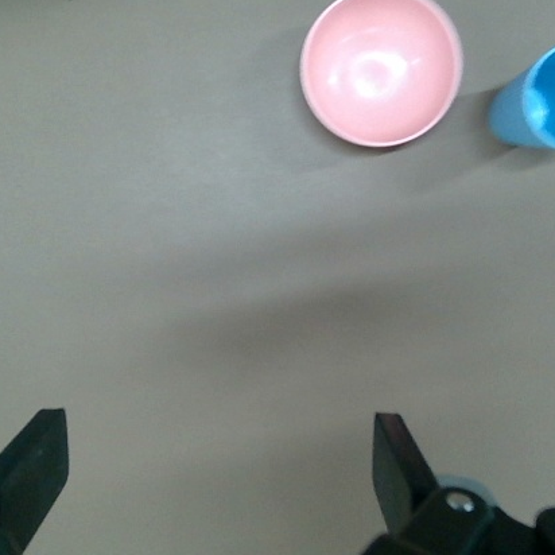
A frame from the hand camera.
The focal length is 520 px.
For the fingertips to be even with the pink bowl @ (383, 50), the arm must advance 34.0 centimeters.
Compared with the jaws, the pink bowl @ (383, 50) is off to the right.
